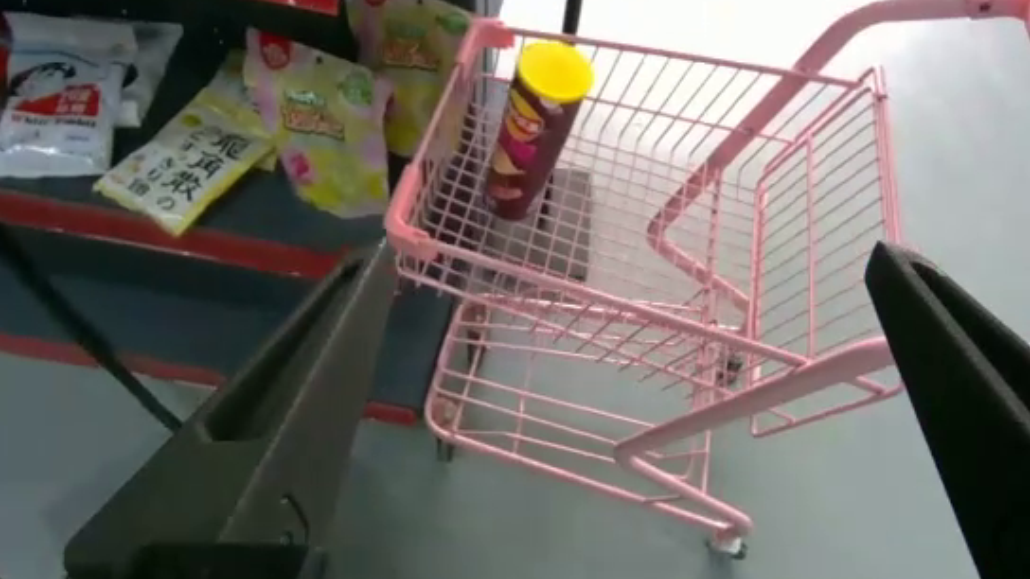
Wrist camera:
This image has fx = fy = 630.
the yellow lid depth = 53.8 cm.
the yellow lid at x=555, y=70 ↔ the pink cart at x=669, y=284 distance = 91.5 cm.
the yellow lid width, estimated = 6.5 cm.
